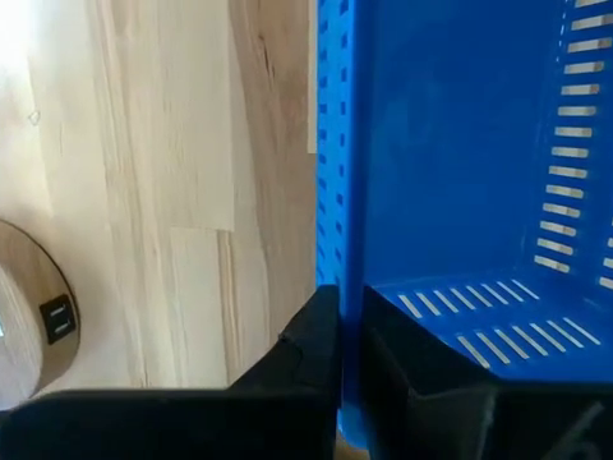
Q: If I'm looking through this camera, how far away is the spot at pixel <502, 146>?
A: 195 mm
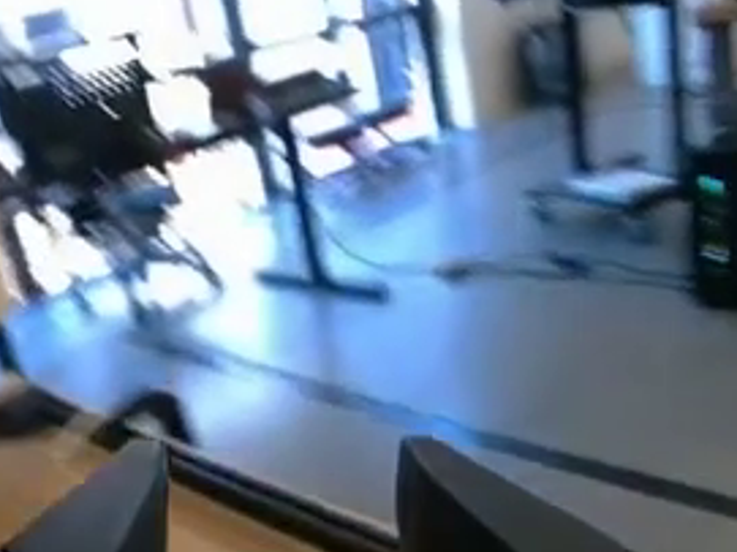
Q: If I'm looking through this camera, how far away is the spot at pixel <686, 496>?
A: 2153 mm
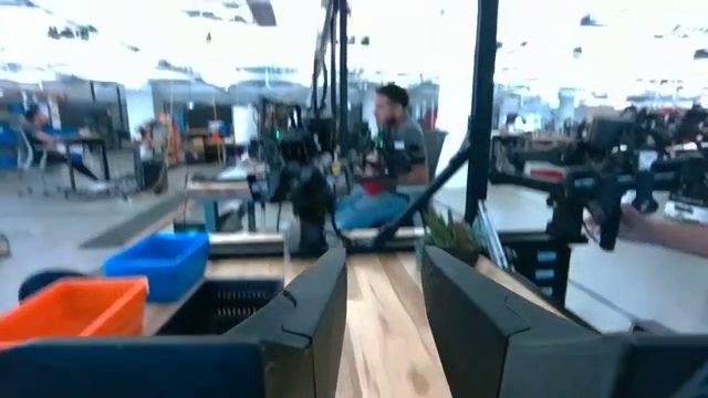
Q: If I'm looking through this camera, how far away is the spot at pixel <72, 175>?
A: 4590 mm
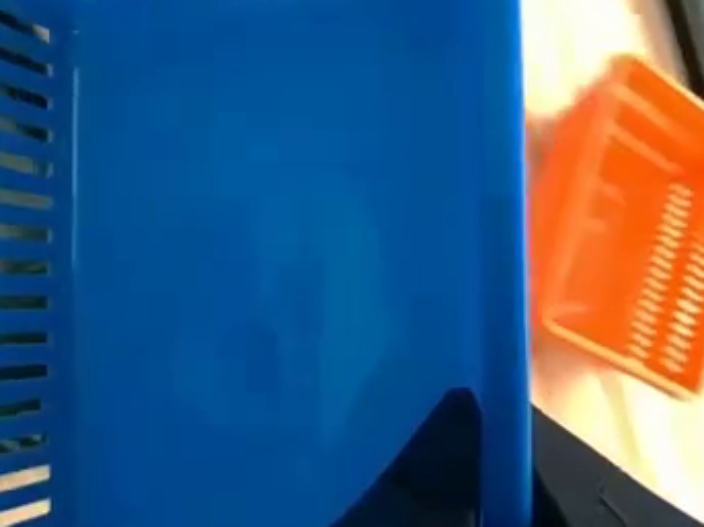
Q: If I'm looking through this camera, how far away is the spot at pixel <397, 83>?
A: 175 mm
